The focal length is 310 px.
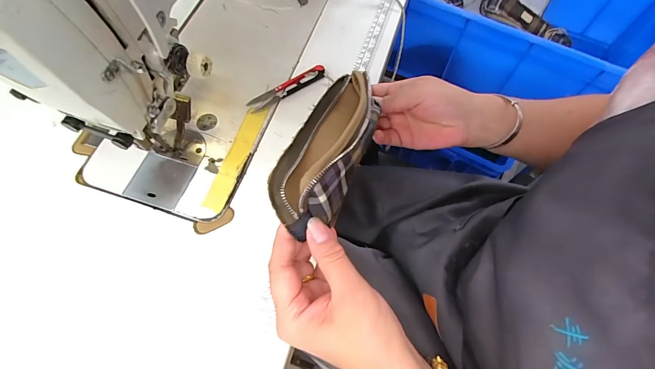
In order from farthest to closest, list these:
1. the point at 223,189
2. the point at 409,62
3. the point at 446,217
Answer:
the point at 409,62 > the point at 446,217 > the point at 223,189

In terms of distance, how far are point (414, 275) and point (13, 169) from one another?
0.49 metres

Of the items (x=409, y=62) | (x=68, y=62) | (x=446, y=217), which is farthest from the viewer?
(x=409, y=62)

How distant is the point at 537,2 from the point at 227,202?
796 millimetres

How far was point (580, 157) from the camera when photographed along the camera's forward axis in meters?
0.26

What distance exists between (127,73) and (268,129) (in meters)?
0.17

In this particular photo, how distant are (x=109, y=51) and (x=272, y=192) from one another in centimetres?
14.3

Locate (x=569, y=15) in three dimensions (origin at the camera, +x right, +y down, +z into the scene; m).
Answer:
(0.541, -0.377, 0.702)

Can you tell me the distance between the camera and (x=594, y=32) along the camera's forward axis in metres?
0.71

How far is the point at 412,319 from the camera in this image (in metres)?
0.36

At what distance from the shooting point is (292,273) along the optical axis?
0.729 feet

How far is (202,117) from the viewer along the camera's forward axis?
38.6 cm

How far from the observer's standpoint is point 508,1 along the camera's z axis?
0.64m

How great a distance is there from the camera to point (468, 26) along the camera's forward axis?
1.790 ft

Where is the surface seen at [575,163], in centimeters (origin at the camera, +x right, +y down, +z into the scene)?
(20.4, -1.7, 25.8)

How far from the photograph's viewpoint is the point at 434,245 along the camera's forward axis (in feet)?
1.28

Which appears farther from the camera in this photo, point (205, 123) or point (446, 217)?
point (446, 217)

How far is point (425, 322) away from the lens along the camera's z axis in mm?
363

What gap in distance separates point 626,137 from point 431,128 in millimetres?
154

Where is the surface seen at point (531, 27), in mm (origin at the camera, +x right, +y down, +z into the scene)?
(418, -322, 645)

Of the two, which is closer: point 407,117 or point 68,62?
point 68,62

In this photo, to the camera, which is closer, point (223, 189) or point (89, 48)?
point (89, 48)

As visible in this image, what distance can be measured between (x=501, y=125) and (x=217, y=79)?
0.34 meters
